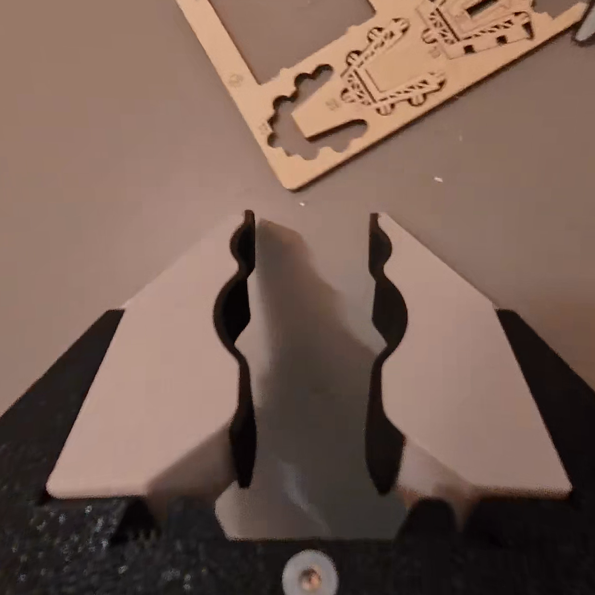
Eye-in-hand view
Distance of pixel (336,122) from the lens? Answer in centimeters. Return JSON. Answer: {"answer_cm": 15.3}
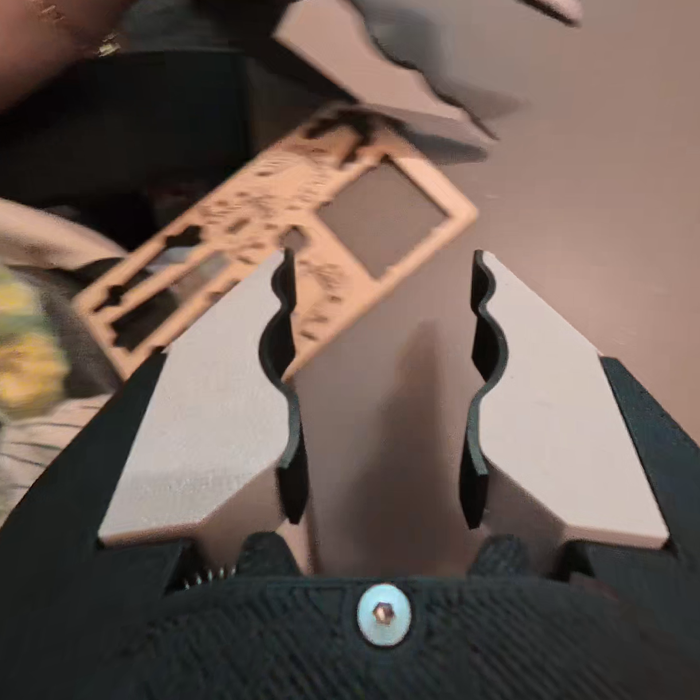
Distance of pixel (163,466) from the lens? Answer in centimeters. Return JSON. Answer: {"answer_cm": 7.5}
